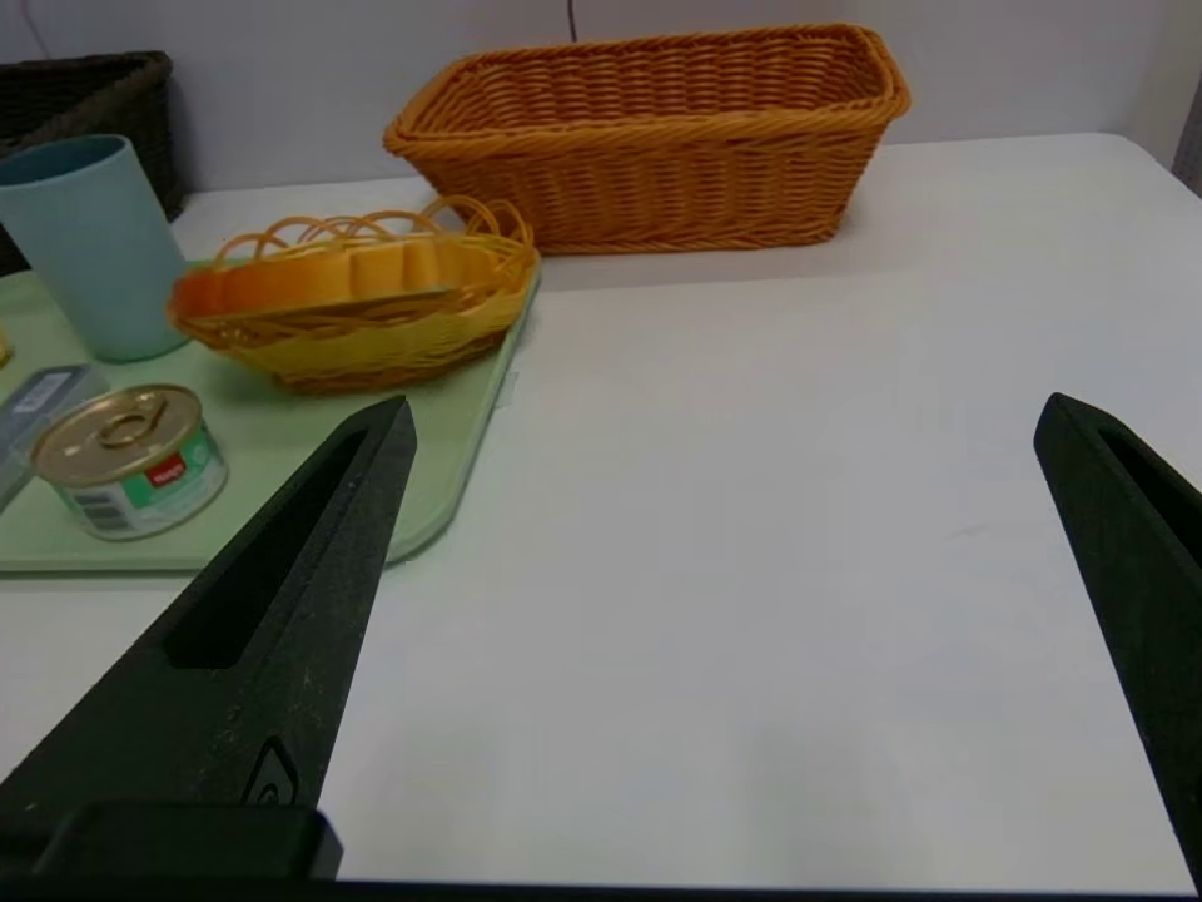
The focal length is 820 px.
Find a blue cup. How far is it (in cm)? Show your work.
Position in the image: (70, 196)
Endpoints: (43, 144), (143, 357)
Span in pixels = sqrt((143 - 43)^2 + (357 - 144)^2) = 235 px
Real span ≈ 12.1 cm
Depth = focal length * real span / span in pixels = 820 * 12.1 / 235 = 42.2 cm
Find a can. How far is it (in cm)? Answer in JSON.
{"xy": [125, 455], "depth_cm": 32.6}
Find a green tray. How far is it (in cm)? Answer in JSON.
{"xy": [271, 424], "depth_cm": 39.5}
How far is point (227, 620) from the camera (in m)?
0.081
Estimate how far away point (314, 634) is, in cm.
8.4
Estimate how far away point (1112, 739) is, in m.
0.232
